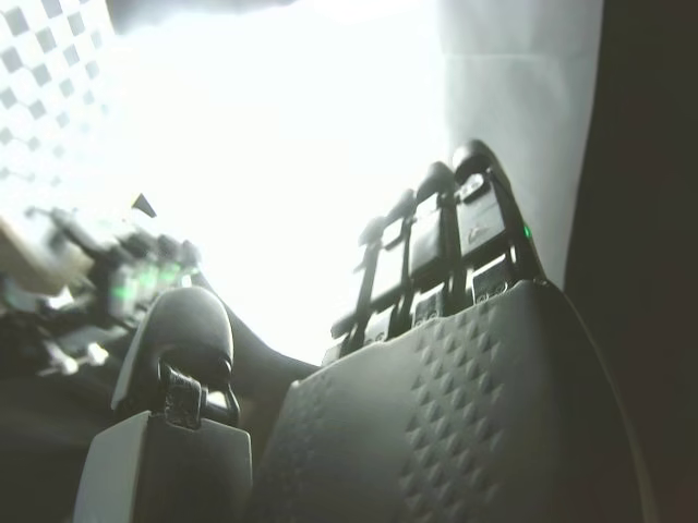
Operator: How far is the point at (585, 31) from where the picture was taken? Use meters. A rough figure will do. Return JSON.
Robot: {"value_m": 0.20}
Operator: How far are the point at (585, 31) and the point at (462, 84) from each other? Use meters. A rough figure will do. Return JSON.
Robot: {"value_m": 0.08}
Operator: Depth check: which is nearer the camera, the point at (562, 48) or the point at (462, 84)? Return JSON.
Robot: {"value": "point at (562, 48)"}
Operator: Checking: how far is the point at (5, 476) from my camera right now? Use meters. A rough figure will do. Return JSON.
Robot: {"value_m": 0.74}
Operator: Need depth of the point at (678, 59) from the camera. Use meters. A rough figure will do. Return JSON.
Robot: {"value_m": 0.20}
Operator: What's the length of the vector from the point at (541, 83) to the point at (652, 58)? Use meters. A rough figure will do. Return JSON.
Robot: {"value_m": 0.06}
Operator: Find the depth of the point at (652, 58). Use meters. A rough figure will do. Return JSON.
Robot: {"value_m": 0.21}
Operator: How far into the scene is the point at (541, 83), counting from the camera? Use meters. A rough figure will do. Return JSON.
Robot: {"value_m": 0.23}
